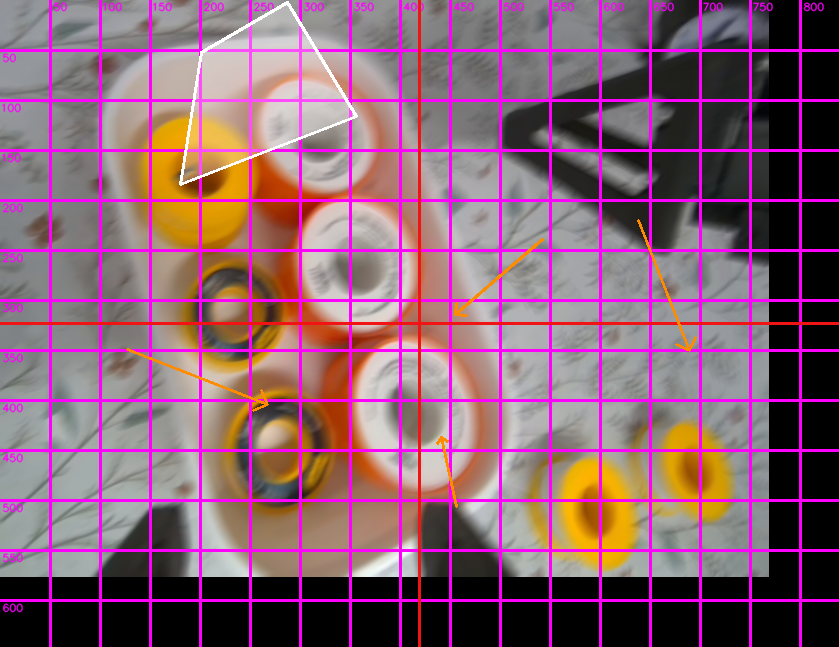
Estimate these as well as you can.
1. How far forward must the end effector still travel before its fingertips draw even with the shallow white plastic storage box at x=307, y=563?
6.6cm
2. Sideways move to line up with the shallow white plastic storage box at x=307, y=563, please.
0.3cm left
